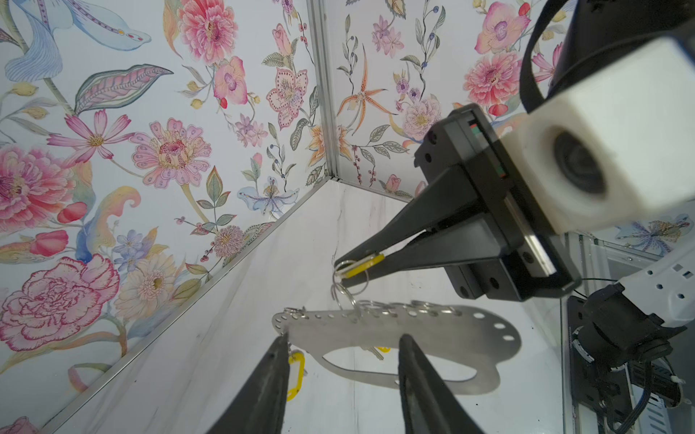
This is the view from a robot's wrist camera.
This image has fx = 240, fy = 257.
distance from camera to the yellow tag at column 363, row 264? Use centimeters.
12.1
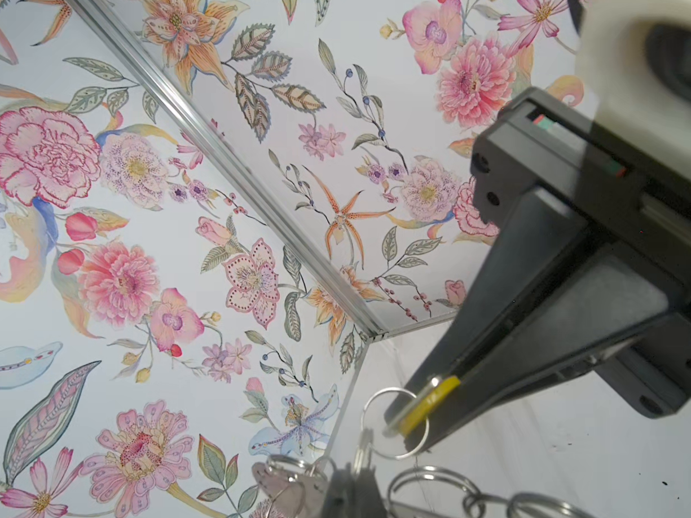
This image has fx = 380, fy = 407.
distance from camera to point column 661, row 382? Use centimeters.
12.2
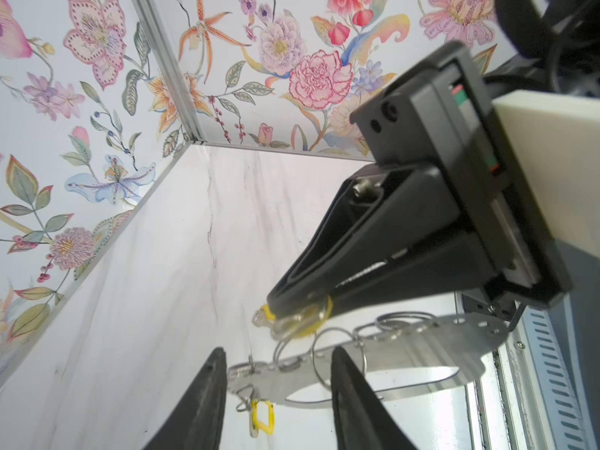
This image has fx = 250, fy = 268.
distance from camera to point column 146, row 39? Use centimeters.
60.6
